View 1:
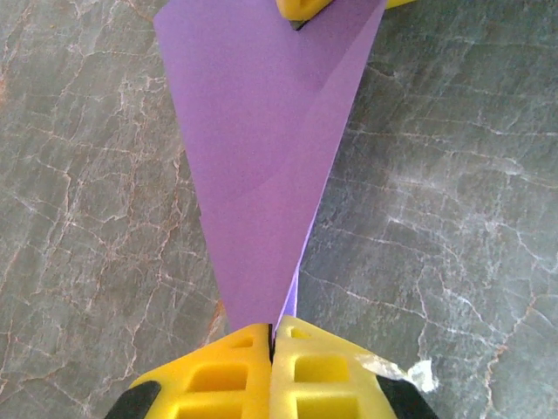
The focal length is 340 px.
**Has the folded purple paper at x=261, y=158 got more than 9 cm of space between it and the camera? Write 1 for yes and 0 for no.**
1

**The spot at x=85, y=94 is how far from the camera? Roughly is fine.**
16 cm.

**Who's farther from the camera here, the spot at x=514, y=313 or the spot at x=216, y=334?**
The spot at x=216, y=334 is further away.

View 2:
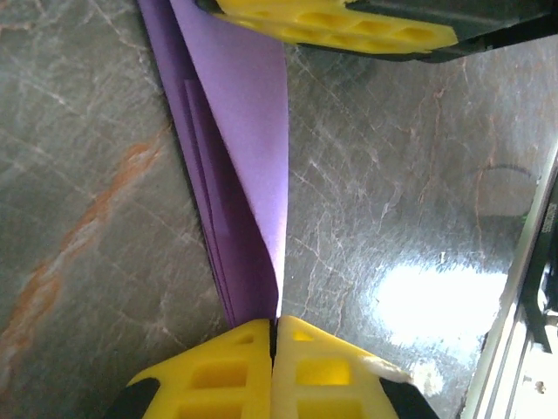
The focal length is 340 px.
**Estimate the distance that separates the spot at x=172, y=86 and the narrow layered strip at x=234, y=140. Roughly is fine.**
Best guess: 2 cm.

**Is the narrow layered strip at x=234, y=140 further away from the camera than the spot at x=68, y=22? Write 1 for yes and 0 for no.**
1

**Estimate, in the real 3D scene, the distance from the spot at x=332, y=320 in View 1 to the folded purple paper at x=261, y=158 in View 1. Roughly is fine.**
Somewhere around 6 cm.

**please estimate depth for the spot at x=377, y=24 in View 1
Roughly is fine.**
I'd estimate 12 cm.

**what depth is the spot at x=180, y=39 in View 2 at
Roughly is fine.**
About 8 cm from the camera.

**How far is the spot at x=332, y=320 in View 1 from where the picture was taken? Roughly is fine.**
It's roughly 11 cm from the lens.

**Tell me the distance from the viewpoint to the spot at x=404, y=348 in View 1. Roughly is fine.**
About 10 cm from the camera.

